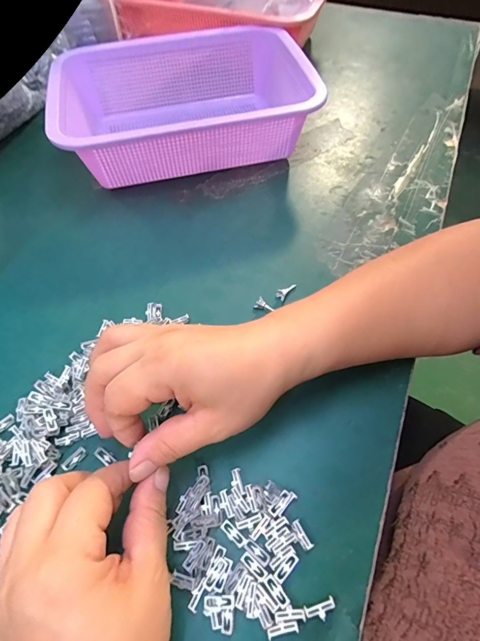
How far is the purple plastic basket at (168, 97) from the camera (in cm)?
39.9
